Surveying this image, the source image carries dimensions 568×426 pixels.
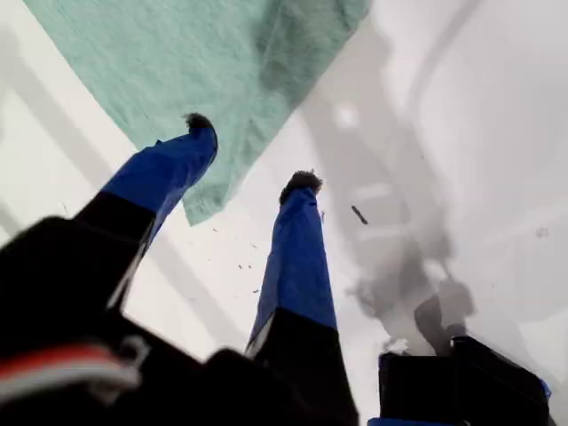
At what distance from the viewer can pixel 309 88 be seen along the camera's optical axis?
0.252 metres

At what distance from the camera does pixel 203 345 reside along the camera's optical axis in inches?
16.29

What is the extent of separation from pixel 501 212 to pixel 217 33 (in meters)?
0.193

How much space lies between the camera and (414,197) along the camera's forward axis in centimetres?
26.4

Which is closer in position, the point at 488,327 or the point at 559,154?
the point at 559,154

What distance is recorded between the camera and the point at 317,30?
231 mm

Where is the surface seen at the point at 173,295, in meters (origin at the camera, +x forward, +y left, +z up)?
(0.394, 0.097, -0.074)

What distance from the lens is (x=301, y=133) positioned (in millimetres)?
270

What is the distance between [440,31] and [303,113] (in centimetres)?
8.6

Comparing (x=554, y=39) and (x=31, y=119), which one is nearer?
(x=554, y=39)

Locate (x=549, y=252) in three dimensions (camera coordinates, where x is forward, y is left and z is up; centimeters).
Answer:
(25.2, -15.4, -2.2)

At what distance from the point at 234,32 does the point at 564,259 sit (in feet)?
0.750

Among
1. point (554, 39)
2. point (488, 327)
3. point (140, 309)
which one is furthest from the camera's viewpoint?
point (140, 309)

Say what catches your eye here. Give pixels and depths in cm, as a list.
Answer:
- tshirt (196, 62): 26.8 cm

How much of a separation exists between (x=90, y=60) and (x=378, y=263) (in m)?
0.240

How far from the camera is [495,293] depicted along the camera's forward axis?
0.915 ft

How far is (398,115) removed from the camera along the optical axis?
0.242m

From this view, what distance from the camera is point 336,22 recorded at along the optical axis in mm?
227
